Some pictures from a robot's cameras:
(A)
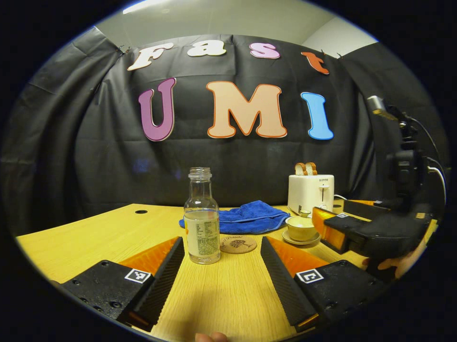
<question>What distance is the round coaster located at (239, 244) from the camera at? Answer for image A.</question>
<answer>32.3 cm</answer>
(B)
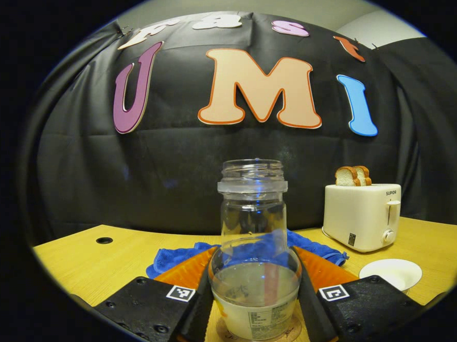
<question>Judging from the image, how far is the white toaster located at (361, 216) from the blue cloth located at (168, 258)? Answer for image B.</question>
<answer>40.5 cm</answer>
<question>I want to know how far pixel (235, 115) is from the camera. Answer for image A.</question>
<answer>62.6 cm</answer>
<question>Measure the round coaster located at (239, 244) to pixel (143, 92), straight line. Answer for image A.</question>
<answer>90.6 cm</answer>
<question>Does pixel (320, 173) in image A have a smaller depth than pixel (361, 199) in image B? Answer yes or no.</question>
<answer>no</answer>
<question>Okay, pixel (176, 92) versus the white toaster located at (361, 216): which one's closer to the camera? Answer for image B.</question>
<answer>the white toaster located at (361, 216)</answer>
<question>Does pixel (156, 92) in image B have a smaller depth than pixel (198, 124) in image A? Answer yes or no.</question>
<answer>yes</answer>
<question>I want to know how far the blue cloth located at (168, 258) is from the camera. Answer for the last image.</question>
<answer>28.9 cm</answer>
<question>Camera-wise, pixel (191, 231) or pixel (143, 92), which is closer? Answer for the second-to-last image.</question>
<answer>pixel (191, 231)</answer>
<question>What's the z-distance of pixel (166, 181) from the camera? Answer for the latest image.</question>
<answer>46.1 cm</answer>
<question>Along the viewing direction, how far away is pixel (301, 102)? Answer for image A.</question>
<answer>63.1 cm</answer>
